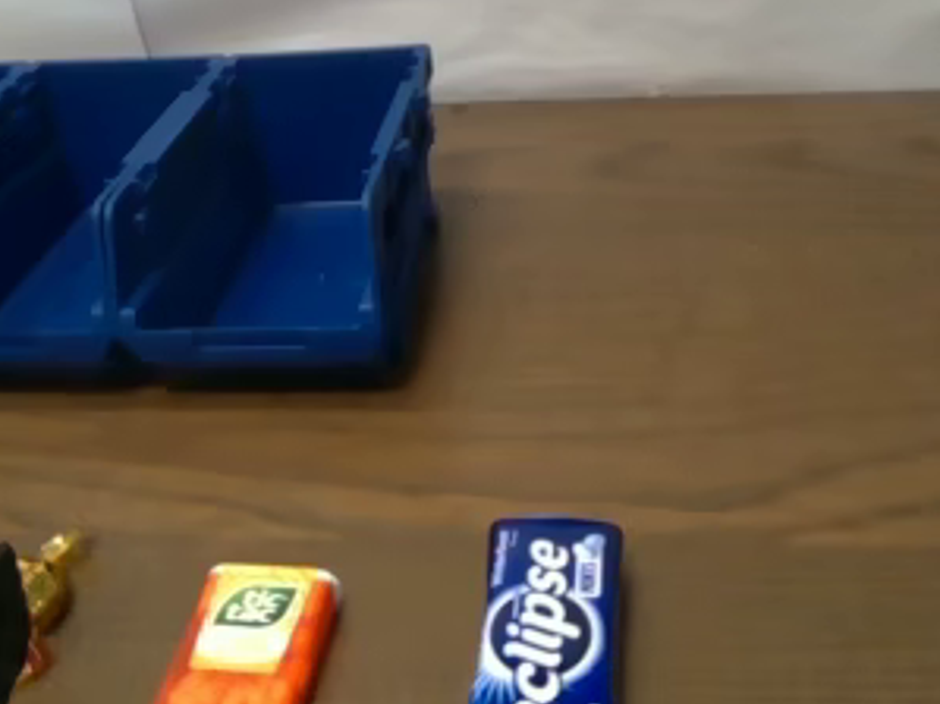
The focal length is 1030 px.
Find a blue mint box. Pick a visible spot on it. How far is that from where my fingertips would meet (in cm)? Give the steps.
Where the fingertips would meet: at (516, 549), depth ≈ 9.9 cm
Blue mint box: at (542, 696), depth ≈ 23.9 cm
Forward = object depth − fingertip depth = 23.9 − 9.9 = 14.0 cm
Right of the fingertips ≈ 0.7 cm
Down from the fingertips ≈ 7.7 cm
Straight-line distance = √(forward² + right² + down²) = √(14.0² + 0.7² + 7.7²) = 16.0 cm
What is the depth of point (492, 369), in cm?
39.8
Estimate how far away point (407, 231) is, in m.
0.407
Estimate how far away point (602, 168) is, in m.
0.537
